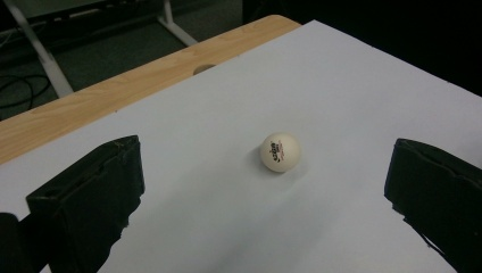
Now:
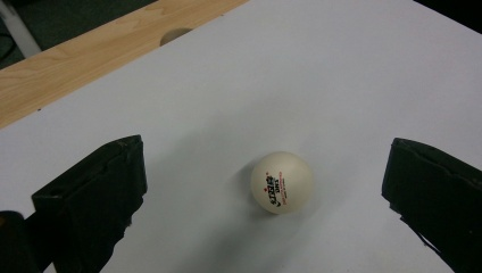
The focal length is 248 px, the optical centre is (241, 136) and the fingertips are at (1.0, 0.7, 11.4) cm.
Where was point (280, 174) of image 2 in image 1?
[279, 141]
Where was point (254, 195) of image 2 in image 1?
[262, 160]
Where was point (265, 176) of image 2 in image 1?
[270, 143]
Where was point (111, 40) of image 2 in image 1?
[159, 71]
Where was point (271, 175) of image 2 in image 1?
[273, 142]
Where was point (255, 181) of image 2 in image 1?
[263, 151]
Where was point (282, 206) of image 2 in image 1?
[281, 161]
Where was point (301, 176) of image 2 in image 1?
[294, 147]
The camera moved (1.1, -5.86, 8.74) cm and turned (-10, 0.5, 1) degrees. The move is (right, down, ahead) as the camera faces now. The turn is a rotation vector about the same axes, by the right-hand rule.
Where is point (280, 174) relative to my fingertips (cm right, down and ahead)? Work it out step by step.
Match in image 1: (279, 141)
Lens distortion: small
With the camera's turn undone = (279, 141) rotated by (10, -0.5, -1) degrees = (277, 97)
Disparity in y = 97 - 174 = -77 px
Pixels from centre = 97 - 136 = -39 px
Depth = (focal length * move down - pixels from centre * move ahead) / disparity = (248 * (-5.86) - (-39) * 8.74) / (-77) = (-1453.28 - (-340.86)) / (-77) = -1112.42 / (-77) = 14.4 cm
Right of the camera = (x - centre x) * depth / focal length = (280 - 241) * 14.4 / 248 = 2.3 cm
Down from the camera = (y - centre y) * depth / focal length = (174 - 136) * 14.4 / 248 = 2.2 cm
From the fingertips = (right, down, depth) - fingertips = (2.3, 2.2, 14.4) - (1.0, 0.7, 11.4) = (1.3, 1.5, 3.0) cm
Between the fingers? no
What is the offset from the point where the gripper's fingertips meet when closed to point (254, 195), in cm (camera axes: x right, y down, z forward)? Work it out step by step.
Match in image 1: (262, 160)
Lens distortion: small
With the camera's turn undone = (262, 160) rotated by (10, -0.5, -1) degrees = (260, 116)
Disparity in y = 116 - 195 = -79 px
Pixels from centre = 116 - 136 = -20 px
Depth = (focal length * move down - pixels from centre * move ahead) / disparity = (248 * (-5.86) - (-20) * 8.74) / (-79) = (-1453.28 - (-174.8)) / (-79) = -1278.48 / (-79) = 16.2 cm
Right of the camera = (x - centre x) * depth / focal length = (254 - 241) * 16.2 / 248 = 0.8 cm
Down from the camera = (y - centre y) * depth / focal length = (195 - 136) * 16.2 / 248 = 3.9 cm
From the fingertips = (right, down, depth) - fingertips = (0.8, 3.9, 16.2) - (1.0, 0.7, 11.4) = (-0.2, 3.2, 4.8) cm
Between the fingers? no
